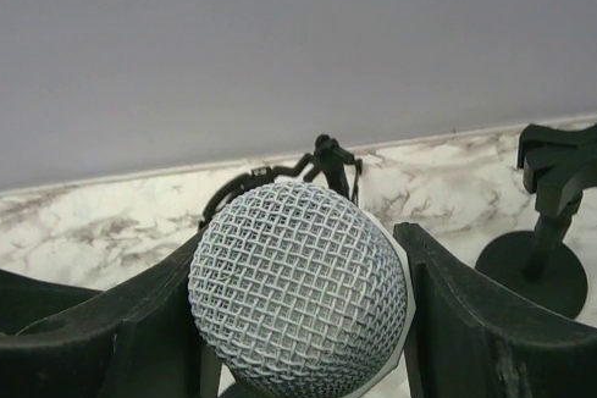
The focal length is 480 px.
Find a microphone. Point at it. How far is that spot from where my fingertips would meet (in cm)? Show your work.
Where the fingertips would meet: at (315, 235), depth ~ 14.9 cm
Microphone: at (300, 294), depth ~ 9.0 cm
Forward = object depth - fingertip depth = 9.0 - 14.9 = -5.9 cm
Right of the fingertips ~ 0.0 cm
Down from the fingertips ~ 0.3 cm
Total distance = sqrt(forward**2 + right**2 + down**2) = sqrt((-5.9)**2 + 0.0**2 + 0.3**2) = 5.9 cm
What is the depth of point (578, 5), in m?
0.479
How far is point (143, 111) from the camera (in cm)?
58.7
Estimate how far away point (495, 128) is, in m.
0.618
